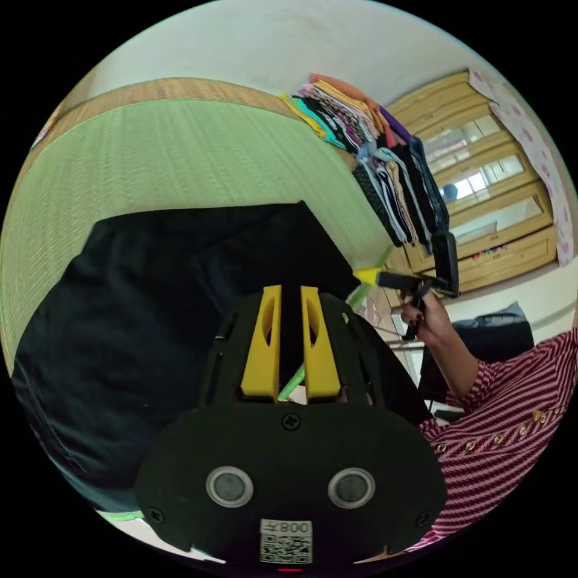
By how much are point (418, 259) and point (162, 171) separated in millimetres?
1669

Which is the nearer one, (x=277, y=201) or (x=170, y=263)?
(x=170, y=263)

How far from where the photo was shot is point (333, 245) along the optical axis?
314 millimetres

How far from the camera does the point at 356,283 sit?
1.042 feet

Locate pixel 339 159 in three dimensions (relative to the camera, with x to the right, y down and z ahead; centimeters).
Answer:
(20.7, -57.1, 56.1)

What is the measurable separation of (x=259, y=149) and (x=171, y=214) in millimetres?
265

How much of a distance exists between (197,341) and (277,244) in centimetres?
17.1

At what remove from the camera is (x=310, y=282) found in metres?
0.263

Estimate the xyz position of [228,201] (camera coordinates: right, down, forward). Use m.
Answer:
(-0.094, -0.140, 0.221)

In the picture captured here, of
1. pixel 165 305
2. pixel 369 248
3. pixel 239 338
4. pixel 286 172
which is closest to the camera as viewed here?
pixel 239 338

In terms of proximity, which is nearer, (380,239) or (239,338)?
(239,338)

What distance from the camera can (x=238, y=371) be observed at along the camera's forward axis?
67 millimetres

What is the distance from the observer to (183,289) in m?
0.159

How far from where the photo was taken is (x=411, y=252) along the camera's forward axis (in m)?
1.209

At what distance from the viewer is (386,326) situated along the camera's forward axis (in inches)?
65.49

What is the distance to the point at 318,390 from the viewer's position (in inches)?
2.45

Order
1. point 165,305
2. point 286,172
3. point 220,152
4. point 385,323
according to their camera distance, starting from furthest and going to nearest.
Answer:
point 385,323 → point 286,172 → point 220,152 → point 165,305

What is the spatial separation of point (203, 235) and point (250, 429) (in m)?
0.209

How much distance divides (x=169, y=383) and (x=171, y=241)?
153 mm

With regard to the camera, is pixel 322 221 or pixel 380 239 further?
pixel 380 239

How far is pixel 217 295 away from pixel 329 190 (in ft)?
1.375

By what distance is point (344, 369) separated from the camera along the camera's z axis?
2.70 inches

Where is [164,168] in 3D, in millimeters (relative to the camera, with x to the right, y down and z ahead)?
(-188, -187, 163)
